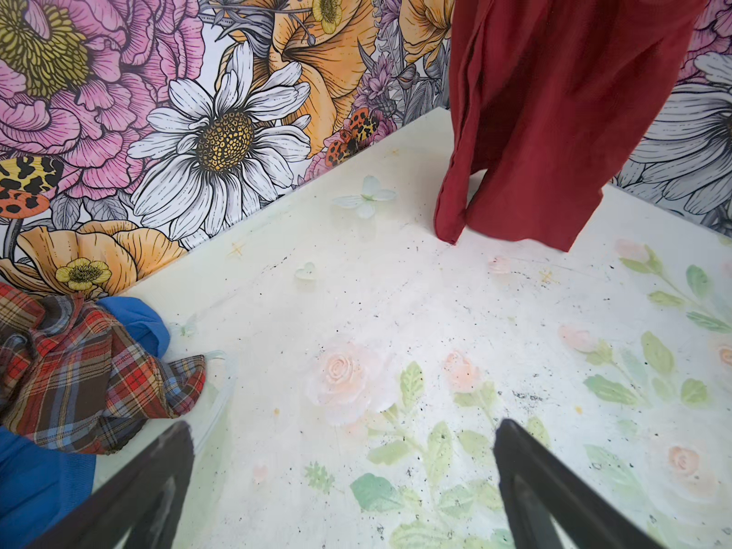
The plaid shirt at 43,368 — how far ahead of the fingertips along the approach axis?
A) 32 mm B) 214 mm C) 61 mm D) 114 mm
B
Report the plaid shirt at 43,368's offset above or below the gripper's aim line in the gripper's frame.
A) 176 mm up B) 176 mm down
B
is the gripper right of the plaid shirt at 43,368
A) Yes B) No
A
